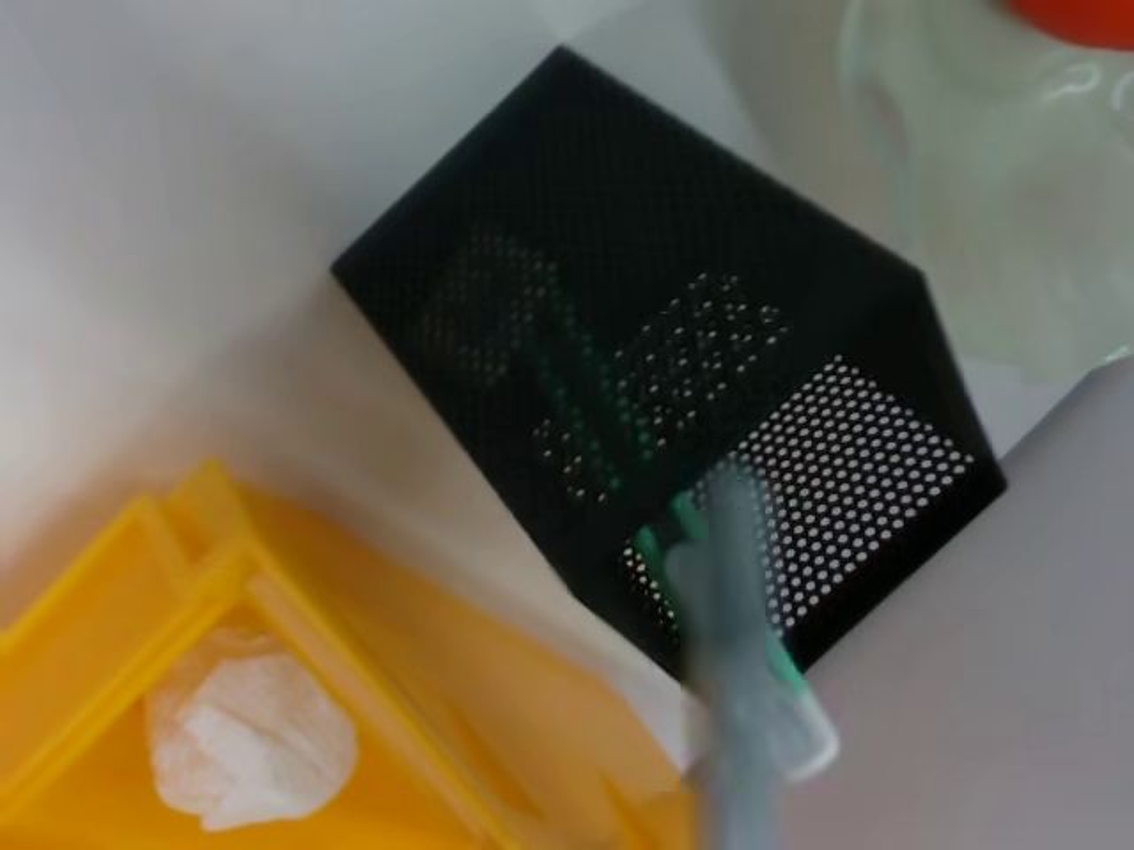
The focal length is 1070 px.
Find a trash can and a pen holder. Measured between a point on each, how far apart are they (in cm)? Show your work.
Trash can: at (107, 604), depth ≈ 20.4 cm
Pen holder: at (656, 372), depth ≈ 17.2 cm
Difference across the image ≈ 11.0 cm
Depth difference = 20.4 − 17.2 = 3.2 cm
Distance = √(difference across the image² + depth difference²) = √(11.0² + 3.2²) = 11.5 cm
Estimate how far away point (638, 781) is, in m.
0.29
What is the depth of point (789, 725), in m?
0.20
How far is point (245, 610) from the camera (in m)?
0.24
